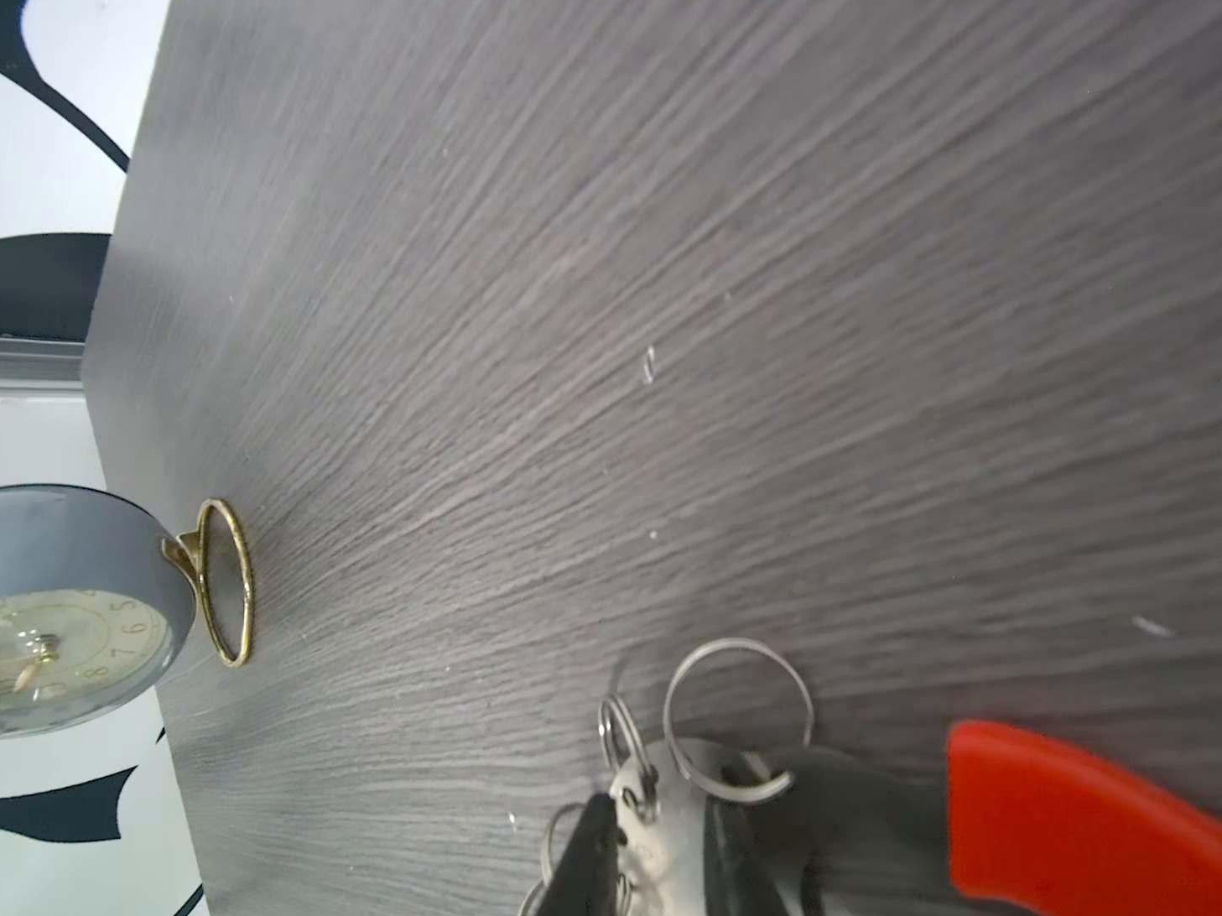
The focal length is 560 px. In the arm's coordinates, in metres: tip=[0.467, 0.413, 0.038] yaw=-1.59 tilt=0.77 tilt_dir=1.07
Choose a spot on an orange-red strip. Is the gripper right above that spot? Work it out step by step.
Orange-red strip: at (1115, 854)
Going straight down, the gripper lands at: (693, 793)
Error right in the picture: about 0.058 m
Error up in the picture: about 0.018 m, ignoring height (the point only appears below the landing spot because of the viewpoint)
Picture right, in the arm's axes = (cos(yaw), sin(yaw)) = (cos(-1.59), sin(-1.59)) = (-0.019, -1.000)
Picture up, in the arm's axes = (-sin(yaw), cos(yaw)) = (1.000, -0.019)
Move = error right * picture right + error up * picture up = 0.058 * (-0.019, -1.000) + 0.018 * (1.000, -0.019) = (0.017, -0.058) m
New position = tip + move = (0.467, 0.413) + (0.017, -0.058) = (0.484, 0.355) m
Length of the move = sqrt(0.017^2 + (-0.058)^2) = 0.060 m
Lined up (within 0.02 m)? 0.060 >= 0.02, so no
